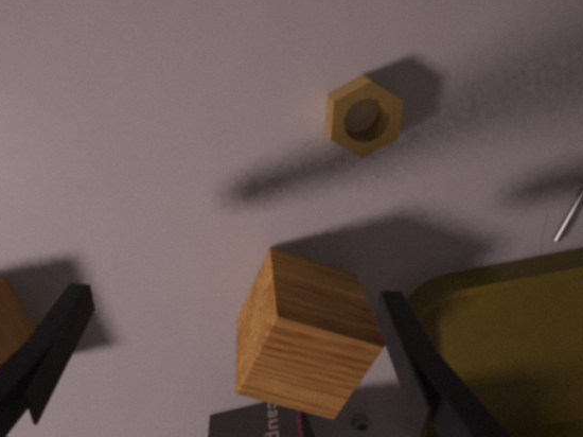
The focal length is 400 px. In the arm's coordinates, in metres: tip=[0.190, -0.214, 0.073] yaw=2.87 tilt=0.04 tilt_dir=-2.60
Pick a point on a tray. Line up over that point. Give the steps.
Tray: pixel (515, 339)
Spot straight below the gripper: (236, 234)
Error right in the image ~ 0.146 m
Error up in the image ~ -0.061 m
Image right, in the arm's axes = (cos(yaw), sin(yaw)) = (cos(2.87), sin(2.87)) = (-0.963, 0.268)
Image up, in the arm's axes = (-sin(yaw), cos(yaw)) = (-0.268, -0.963)
Move = error right * image right + error up * image up = 0.146 * (-0.963, 0.268) + (-0.061) * (-0.268, -0.963) = (-0.124, 0.098) m
New position = tip + move = (0.190, -0.214) + (-0.124, 0.098) = (0.066, -0.116) m
Distance to move = sqrt((-0.124)**2 + 0.098**2) = 0.158 m
Lined up to begin with (within 0.02 m)? 0.158 >= 0.02, so no
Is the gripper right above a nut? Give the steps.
Nut: pixel (374, 132)
Spot straight below the gripper: (236, 234)
Error right in the image ~ 0.054 m
Error up in the image ~ 0.051 m
Image right, in the arm's axes = (cos(yaw), sin(yaw)) = (cos(2.87), sin(2.87)) = (-0.963, 0.268)
Image up, in the arm's axes = (-sin(yaw), cos(yaw)) = (-0.268, -0.963)
Move = error right * image right + error up * image up = 0.054 * (-0.963, 0.268) + 0.051 * (-0.268, -0.963) = (-0.066, -0.035) m
New position = tip + move = (0.190, -0.214) + (-0.066, -0.035) = (0.124, -0.249) m
Distance to move = sqrt((-0.066)**2 + (-0.035)**2) = 0.075 m
Lined up (within 0.02 m)? 0.075 >= 0.02, so no
